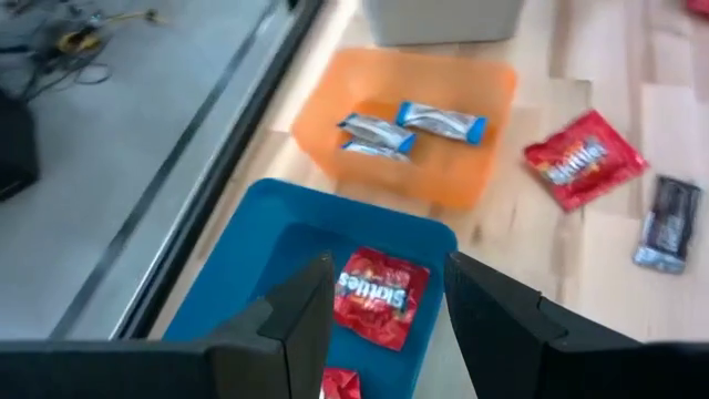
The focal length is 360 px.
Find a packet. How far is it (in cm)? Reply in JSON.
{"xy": [380, 287], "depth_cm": 30.2}
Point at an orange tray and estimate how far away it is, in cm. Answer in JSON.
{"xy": [372, 78], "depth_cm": 39.6}
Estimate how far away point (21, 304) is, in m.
1.47
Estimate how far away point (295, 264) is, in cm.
34.4
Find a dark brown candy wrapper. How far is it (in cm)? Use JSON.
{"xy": [660, 254], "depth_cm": 27.1}
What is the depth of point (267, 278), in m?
0.34
